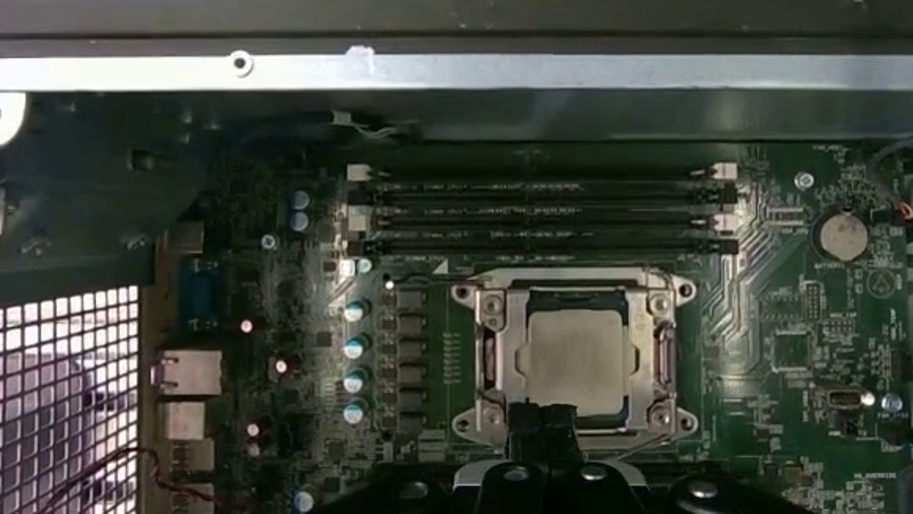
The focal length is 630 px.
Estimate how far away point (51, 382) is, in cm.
18.2
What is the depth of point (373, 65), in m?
0.12
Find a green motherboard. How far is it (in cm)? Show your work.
Location: (337, 269)
Opposite edges: (214, 351), (907, 332)
Size in pixels = √((907 − 214)² + (351 − 332)²) = 693 px
Actual size ≈ 28.3 cm
Depth = focal length × actual size ÷ size in pixels = 630 × 28.3 ÷ 693 = 25.7 cm
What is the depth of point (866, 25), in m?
0.12
